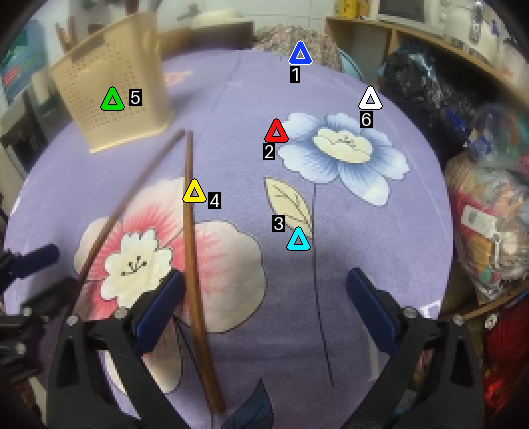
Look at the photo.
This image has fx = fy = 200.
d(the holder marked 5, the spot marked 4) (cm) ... 16.1
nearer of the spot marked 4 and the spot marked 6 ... spot marked 4
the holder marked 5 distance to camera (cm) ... 15.3
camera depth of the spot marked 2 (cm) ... 20.3
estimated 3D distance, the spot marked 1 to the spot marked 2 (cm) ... 67.6
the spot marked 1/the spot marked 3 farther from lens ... spot marked 1
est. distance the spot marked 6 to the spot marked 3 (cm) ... 30.7
